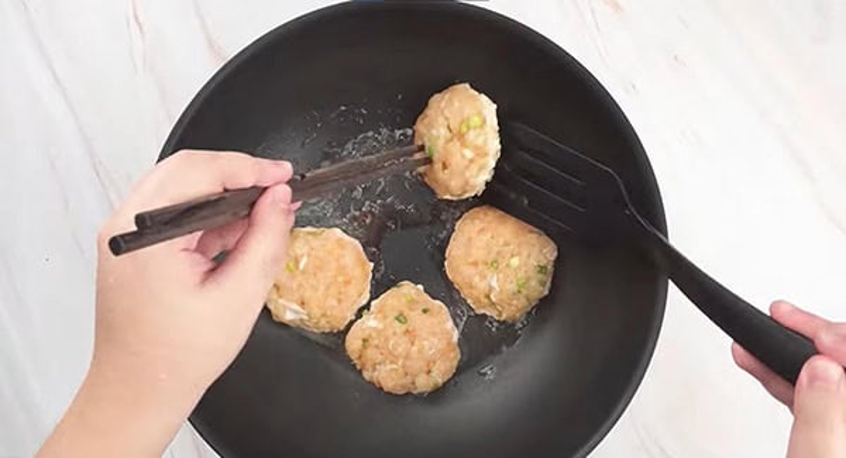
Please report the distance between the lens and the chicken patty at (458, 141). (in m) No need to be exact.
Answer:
1.02 m
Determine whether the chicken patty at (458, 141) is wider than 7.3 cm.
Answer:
no
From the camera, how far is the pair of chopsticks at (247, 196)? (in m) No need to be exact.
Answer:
0.89 m
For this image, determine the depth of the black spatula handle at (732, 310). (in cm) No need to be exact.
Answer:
91 cm
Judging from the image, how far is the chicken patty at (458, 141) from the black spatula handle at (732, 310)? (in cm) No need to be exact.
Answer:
21 cm
